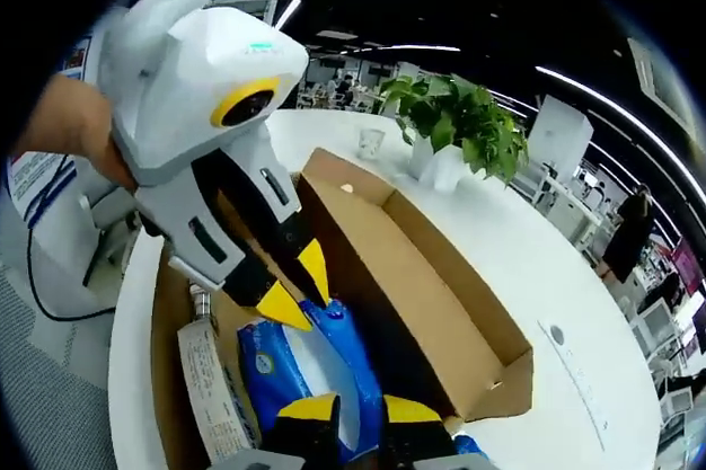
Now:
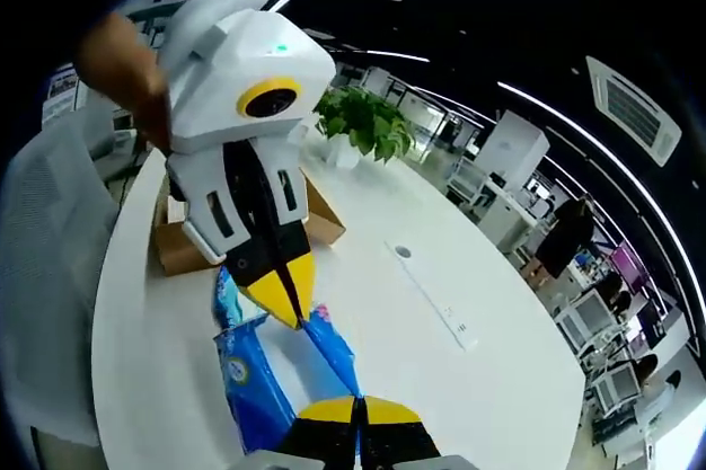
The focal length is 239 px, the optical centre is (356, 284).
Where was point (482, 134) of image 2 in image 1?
[526, 124]
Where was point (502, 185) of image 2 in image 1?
[555, 177]
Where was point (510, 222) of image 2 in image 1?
[574, 221]
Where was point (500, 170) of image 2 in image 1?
[550, 161]
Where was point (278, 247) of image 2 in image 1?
moved
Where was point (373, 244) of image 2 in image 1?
[532, 333]
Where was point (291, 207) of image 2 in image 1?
moved
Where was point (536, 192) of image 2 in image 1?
[584, 180]
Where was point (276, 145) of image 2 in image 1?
moved
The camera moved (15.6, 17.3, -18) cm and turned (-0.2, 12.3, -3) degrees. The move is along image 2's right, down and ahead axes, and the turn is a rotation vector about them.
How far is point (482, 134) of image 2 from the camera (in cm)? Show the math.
In image 1: (526, 124)
Lens distortion: too large to triangulate
Depth ≈ 422.7 cm
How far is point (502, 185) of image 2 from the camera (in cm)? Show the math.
In image 1: (555, 177)
Lens distortion: too large to triangulate
Depth ≈ 413.3 cm
